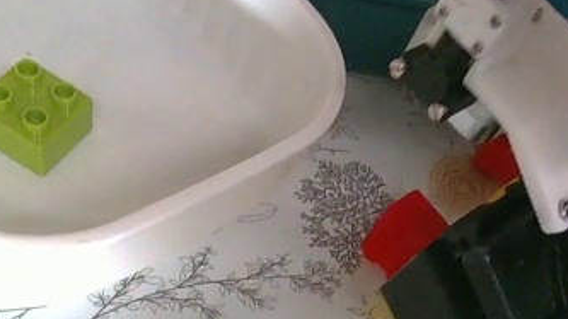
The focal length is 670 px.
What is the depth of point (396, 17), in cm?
29.9
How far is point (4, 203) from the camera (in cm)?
24.9
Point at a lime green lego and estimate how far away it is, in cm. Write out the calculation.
Position in the image: (31, 113)
Opposite edges: (6, 154), (56, 76)
Span in the image = sqrt((56 - 6)**2 + (154 - 76)**2) = 93 px
Physical span ~ 3.5 cm
Depth = focal length * physical span / span in the image = 670 * 3.5 / 93 = 25.2 cm
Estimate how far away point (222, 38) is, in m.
0.30
